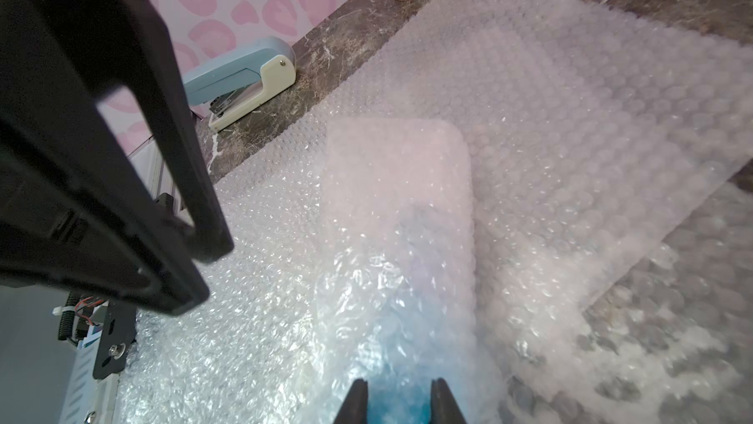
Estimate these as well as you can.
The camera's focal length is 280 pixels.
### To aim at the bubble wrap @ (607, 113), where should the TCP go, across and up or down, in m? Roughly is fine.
0.13 metres right, then 0.07 metres up.

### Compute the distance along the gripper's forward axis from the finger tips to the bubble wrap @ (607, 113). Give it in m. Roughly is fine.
About 0.13 metres.

